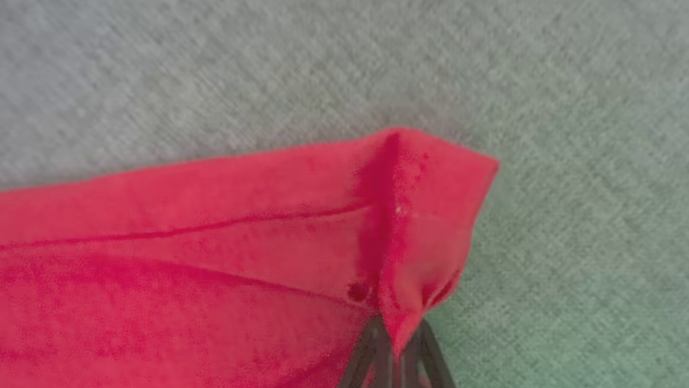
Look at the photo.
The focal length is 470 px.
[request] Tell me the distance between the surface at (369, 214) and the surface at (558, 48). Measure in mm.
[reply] Around 51 mm.
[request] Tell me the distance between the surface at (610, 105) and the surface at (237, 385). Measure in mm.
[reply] Around 94 mm.
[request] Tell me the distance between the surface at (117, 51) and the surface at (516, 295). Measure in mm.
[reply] Around 89 mm.
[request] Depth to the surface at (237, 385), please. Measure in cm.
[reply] Estimated at 9.2 cm.
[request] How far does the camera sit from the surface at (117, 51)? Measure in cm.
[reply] Estimated at 9.1 cm.
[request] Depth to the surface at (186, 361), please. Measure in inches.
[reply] It's 3.6 in away.
